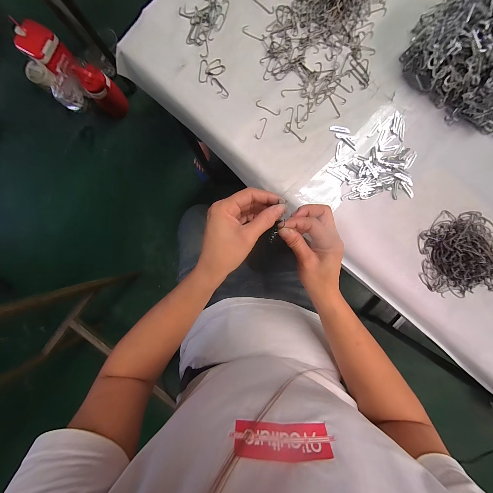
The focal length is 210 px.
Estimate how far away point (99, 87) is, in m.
0.98
